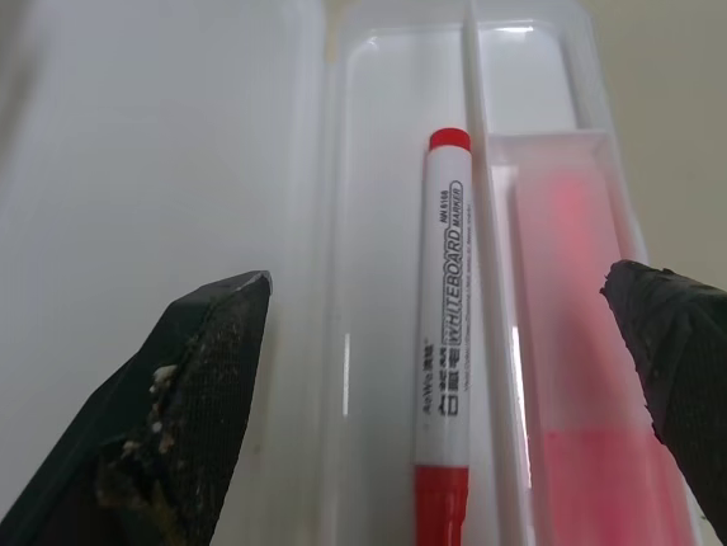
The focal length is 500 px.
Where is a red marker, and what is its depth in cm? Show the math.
Pixel: (443, 356)
Endpoints: (419, 336), (468, 337)
Span in pixels = √((468 − 419)² + (337 − 336)²) = 49 px
Actual span ≈ 1.3 cm
Depth = focal length × actual span / span in pixels = 500 × 1.3 / 49 = 13.3 cm
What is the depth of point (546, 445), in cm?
12.1
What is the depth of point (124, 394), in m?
0.061
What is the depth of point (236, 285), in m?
0.087
